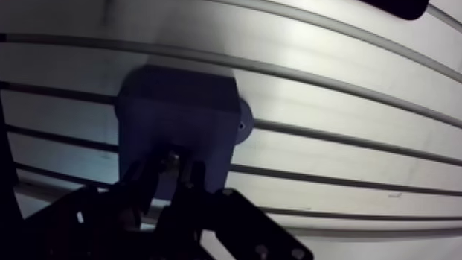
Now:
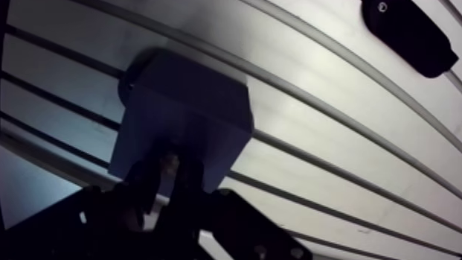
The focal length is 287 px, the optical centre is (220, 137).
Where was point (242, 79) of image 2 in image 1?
[229, 73]
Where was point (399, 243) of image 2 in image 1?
[436, 200]
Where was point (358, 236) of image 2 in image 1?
[390, 202]
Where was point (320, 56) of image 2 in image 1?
[294, 29]
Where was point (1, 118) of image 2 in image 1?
[17, 169]
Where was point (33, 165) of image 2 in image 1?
hidden
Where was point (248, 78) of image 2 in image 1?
[234, 71]
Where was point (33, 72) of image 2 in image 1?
[34, 118]
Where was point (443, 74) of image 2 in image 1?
[426, 12]
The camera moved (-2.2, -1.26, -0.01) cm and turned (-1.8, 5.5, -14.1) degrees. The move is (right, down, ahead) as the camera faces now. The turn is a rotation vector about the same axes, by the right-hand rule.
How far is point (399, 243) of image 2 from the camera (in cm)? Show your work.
Match in image 1: (436, 200)
Lens distortion: too large to triangulate
Depth: about 34.1 cm
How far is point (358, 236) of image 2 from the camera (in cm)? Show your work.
Match in image 1: (390, 202)
Lens distortion: too large to triangulate
Depth: about 32.7 cm
